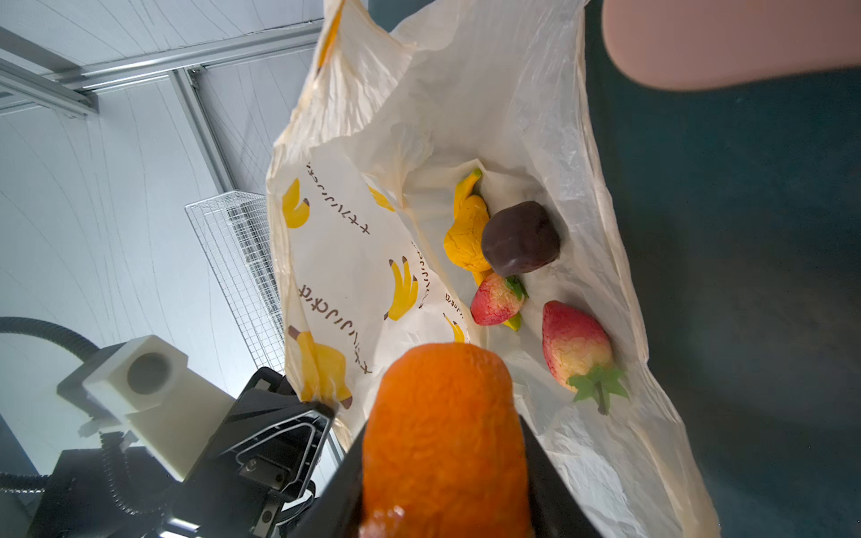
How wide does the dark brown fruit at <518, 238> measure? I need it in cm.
5.8 cm.
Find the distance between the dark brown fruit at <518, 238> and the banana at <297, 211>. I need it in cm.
15.7 cm.
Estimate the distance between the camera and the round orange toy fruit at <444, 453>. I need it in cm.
6.8 cm.
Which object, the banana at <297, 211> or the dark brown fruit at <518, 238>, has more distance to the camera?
The dark brown fruit.
